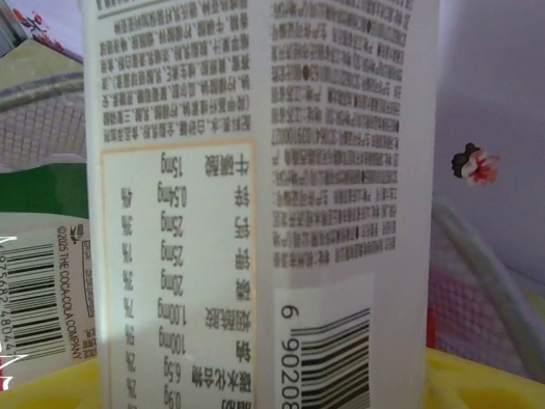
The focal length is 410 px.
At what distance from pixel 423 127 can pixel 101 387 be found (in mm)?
64

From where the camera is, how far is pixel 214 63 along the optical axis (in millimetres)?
50

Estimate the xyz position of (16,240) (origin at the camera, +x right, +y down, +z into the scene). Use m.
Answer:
(-0.060, 0.008, 0.091)

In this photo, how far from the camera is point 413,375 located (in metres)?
0.066

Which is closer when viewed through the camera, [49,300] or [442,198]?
[49,300]

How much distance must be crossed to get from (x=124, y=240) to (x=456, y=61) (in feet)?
0.966

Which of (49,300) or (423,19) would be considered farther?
(49,300)

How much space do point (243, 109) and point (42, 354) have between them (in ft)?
0.259

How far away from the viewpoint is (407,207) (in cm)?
6.2

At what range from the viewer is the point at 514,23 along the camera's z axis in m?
0.248

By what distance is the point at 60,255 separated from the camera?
93 mm

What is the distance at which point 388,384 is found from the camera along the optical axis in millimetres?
60

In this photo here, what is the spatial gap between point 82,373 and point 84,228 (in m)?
0.034

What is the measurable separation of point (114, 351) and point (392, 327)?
41 millimetres

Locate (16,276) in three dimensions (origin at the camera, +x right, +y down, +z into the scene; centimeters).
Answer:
(-5.9, 1.7, 9.0)

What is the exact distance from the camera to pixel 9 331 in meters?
0.089

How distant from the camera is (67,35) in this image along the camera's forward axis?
60.5cm

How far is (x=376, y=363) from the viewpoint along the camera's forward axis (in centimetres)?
5.8

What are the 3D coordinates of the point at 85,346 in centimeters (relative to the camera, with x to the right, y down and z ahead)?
(-4.4, 3.3, 9.2)

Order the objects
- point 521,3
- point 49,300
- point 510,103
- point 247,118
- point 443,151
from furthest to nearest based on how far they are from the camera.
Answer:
point 443,151
point 510,103
point 521,3
point 49,300
point 247,118

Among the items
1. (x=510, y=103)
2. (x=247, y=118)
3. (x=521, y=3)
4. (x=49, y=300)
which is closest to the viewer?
(x=247, y=118)

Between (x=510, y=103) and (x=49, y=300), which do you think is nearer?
(x=49, y=300)
